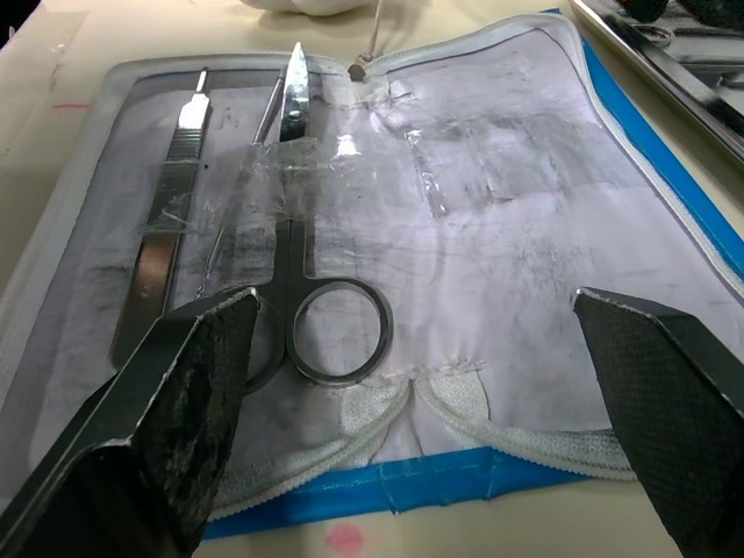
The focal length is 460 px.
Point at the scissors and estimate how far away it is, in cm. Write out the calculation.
Pixel: (291, 290)
Edge pixels: (260, 303), (391, 313)
Size in the image = √((391 - 260)² + (313 - 303)²) = 131 px
Actual size ≈ 2.9 cm
Distance = focal length · actual size / size in the image = 460 · 2.9 / 131 = 10.2 cm
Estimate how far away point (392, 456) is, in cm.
8.3
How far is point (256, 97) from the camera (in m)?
0.150
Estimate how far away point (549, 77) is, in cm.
15.5
